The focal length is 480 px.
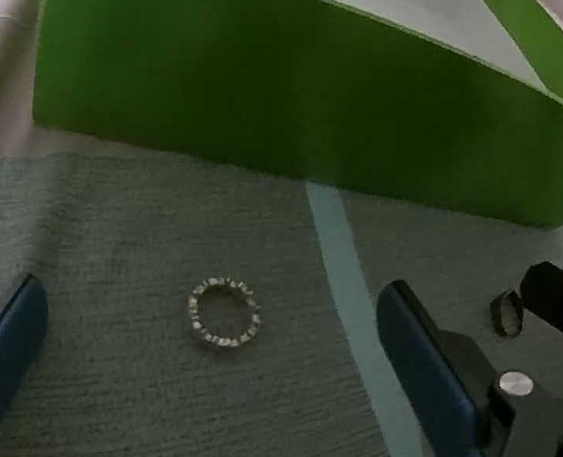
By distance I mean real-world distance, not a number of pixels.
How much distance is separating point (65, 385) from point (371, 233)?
122 millimetres

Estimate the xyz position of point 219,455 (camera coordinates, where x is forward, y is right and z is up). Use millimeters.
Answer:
(115, -14, -60)

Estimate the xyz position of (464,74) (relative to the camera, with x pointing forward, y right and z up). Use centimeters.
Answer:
(13.9, 5.9, 4.6)

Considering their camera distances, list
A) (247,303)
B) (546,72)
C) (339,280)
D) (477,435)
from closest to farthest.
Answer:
(477,435) < (247,303) < (339,280) < (546,72)

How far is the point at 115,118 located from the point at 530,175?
171 mm

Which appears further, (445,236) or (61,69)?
(445,236)

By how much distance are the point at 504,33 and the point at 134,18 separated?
0.284 metres

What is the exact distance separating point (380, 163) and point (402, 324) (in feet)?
0.263

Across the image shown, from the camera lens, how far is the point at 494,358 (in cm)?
17.5

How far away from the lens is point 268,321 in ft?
0.471

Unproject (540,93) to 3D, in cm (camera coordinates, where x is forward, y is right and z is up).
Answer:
(14.9, 9.5, 4.4)

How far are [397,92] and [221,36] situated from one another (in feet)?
0.192

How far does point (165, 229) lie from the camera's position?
0.145m

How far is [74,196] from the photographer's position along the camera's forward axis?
0.136 metres

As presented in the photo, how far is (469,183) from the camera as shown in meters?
0.191

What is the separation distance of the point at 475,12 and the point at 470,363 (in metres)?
0.323

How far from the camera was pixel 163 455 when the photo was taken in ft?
0.358

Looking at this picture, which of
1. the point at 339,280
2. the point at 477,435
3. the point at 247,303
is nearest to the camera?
the point at 477,435

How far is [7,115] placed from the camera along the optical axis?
0.452 feet

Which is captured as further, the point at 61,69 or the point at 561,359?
the point at 561,359

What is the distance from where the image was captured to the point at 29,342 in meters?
0.095

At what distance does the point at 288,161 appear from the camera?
16.7 cm

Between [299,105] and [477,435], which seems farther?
[299,105]
